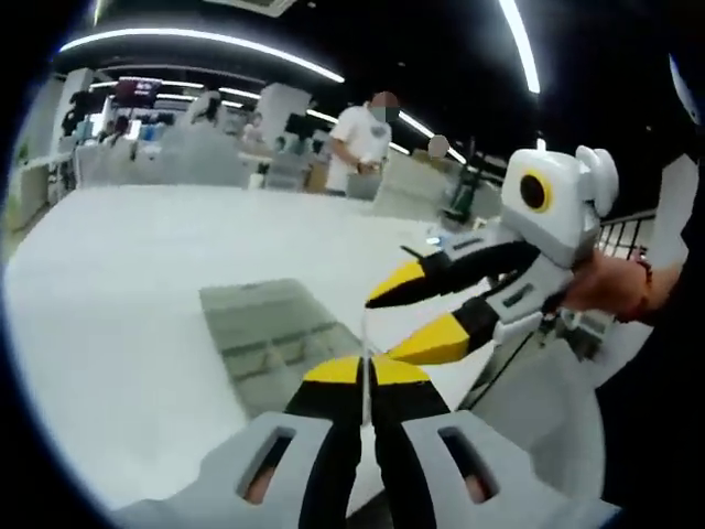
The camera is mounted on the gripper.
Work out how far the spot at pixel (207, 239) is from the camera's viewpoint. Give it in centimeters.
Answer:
47.1 cm.
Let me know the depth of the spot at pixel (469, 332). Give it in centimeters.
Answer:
11.5 cm.
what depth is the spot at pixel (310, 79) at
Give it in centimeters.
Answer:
373.0 cm.
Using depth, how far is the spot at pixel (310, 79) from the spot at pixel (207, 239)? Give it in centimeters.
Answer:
491.8 cm.
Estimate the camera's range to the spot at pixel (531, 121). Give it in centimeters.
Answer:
270.1 cm.
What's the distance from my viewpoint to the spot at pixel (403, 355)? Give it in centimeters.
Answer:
12.2 cm.
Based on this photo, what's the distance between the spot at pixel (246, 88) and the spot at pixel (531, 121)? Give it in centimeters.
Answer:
545.6 cm.
